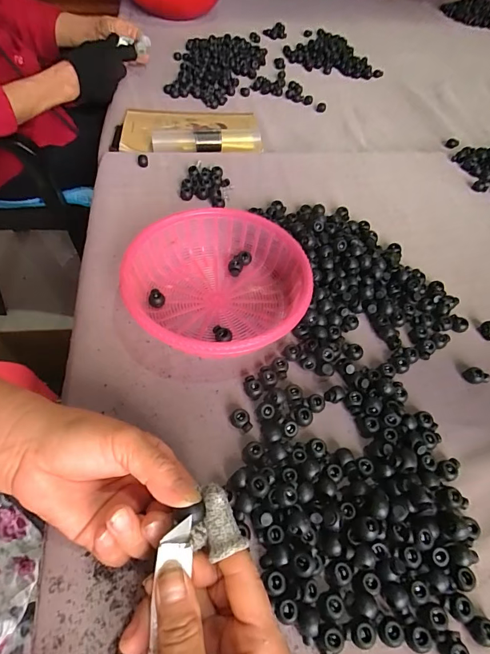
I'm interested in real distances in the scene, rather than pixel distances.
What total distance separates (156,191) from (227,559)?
42.1cm

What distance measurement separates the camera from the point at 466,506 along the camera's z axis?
282 mm

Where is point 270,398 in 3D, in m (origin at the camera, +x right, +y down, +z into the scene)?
(0.021, 0.061, 0.318)

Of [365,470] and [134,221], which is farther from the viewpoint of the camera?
[134,221]

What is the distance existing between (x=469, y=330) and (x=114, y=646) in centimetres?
39.2

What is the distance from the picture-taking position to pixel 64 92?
24.74 inches

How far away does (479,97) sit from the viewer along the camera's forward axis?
76.4 centimetres

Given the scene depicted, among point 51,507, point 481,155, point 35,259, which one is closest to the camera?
point 51,507

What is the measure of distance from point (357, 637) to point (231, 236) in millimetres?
350

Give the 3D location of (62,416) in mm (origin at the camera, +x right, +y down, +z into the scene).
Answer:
(-114, 56, 235)

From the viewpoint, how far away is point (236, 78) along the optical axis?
2.400 feet

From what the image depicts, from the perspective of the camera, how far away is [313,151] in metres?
0.567

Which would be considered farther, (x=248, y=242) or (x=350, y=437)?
(x=248, y=242)

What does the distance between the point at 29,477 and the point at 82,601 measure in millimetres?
90

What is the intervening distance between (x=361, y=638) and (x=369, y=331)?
24.6 cm

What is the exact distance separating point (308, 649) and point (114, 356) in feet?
0.858

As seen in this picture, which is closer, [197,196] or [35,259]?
[197,196]

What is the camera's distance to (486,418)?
33.3cm

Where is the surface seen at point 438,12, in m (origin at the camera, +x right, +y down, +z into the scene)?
(0.528, -0.858, 1.059)

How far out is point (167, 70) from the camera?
75.0cm

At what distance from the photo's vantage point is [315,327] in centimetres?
36.2

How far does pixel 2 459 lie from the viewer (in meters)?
0.227

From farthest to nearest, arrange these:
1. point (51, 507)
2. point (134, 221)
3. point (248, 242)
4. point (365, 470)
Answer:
point (134, 221) > point (248, 242) > point (365, 470) > point (51, 507)
